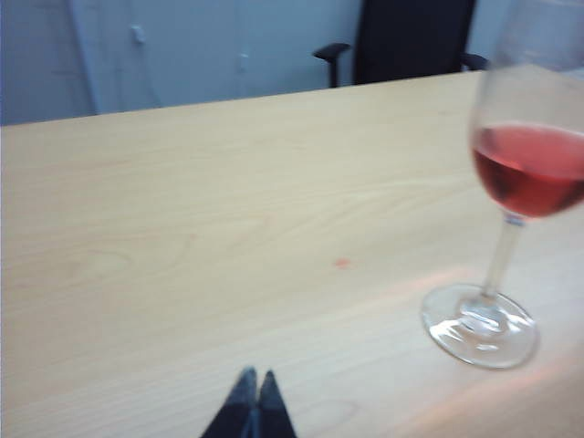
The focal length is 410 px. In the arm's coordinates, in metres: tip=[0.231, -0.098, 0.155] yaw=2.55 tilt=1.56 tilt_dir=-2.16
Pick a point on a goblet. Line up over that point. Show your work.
Goblet: pixel (511, 211)
Going straight down, the gripper lands: below the picture
Gap right in the picture ≈ 0.116 m
Gap up in the picture ≈ 0.126 m
Picture right, in the arm's axes = (cos(yaw), sin(yaw)) = (cos(2.55), sin(2.55)) = (-0.830, 0.558)
Picture up, in the arm's axes = (-sin(yaw), cos(yaw)) = (-0.558, -0.830)
Move = gap right * picture right + gap up * picture up = 0.116 * (-0.830, 0.558) + 0.126 * (-0.558, -0.830) = (-0.167, -0.040) m
New position = tip + move = (0.231, -0.098) + (-0.167, -0.040) = (0.064, -0.138) m
Distance to move = sqrt((-0.167)^2 + (-0.040)^2) = 0.172 m
Lined up before the move (within 0.02 m)? 0.172 >= 0.02, so no
